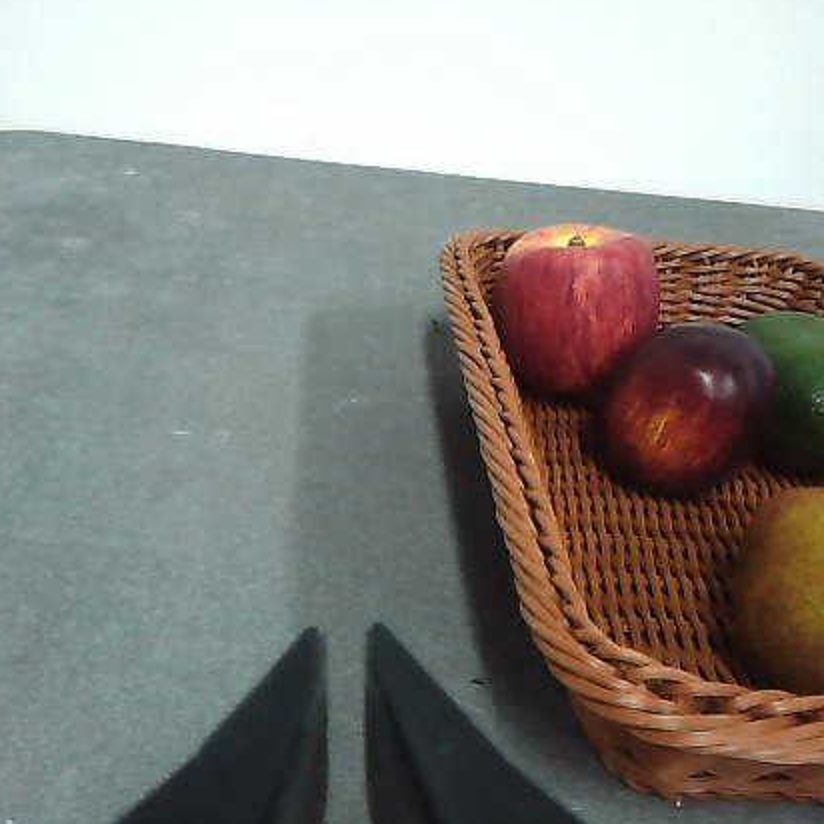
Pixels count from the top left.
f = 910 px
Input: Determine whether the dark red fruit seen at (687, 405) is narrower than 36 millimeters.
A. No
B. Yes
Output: A
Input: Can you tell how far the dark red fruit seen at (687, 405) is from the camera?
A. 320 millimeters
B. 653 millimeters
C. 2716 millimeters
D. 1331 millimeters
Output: A
